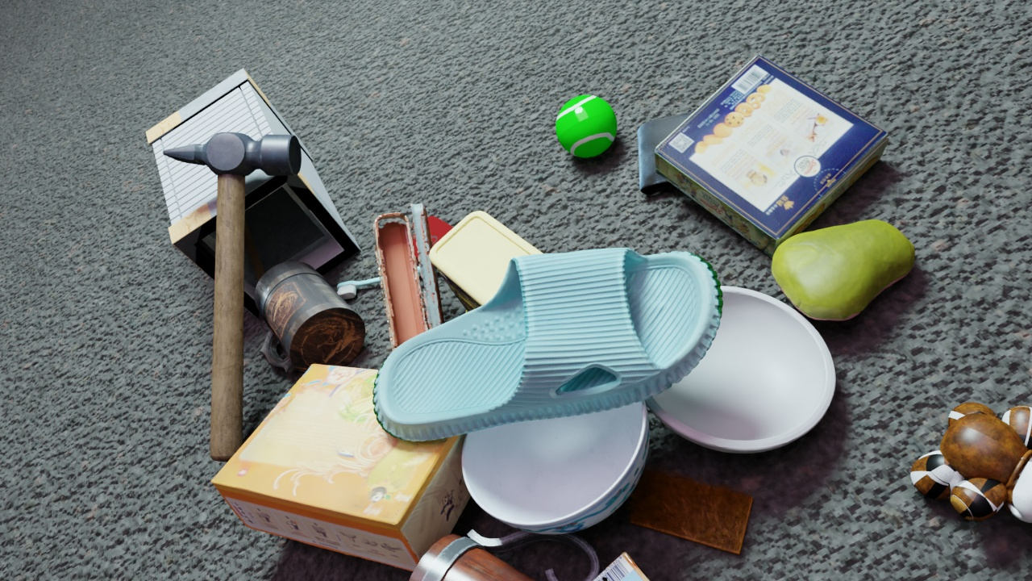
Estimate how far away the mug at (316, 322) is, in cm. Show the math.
Edge pixels: (263, 274), (348, 364)
Real size ≈ 12.9 cm
Apparent size = √((348 − 263)² + (364 − 274)²) = 124 px
Focal length ≈ 740 px
Depth = focal length × real size / apparent size = 740 × 12.9 / 124 = 77.0 cm
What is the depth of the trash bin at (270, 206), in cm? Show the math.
Edge pixels: (209, 89), (329, 272)
Real size ≈ 26.1 cm
Apparent size = √((329 − 209)² + (272 − 89)²) = 219 px
Depth = focal length × real size / apparent size = 740 × 26.1 / 219 = 88.2 cm
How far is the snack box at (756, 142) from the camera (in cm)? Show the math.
Edge pixels: (706, 210), (827, 96)
Real size ≈ 15.1 cm
Apparent size = √((827 − 706)² + (210 − 96)²) = 166 px
Depth = focal length × real size / apparent size = 740 × 15.1 / 166 = 67.3 cm
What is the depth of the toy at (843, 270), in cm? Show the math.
Edge pixels: (771, 264), (914, 264)
Real size ≈ 11.4 cm
Apparent size = 914 − 771 = 143 px
Depth = focal length × real size / apparent size = 740 × 11.4 / 143 = 59.0 cm
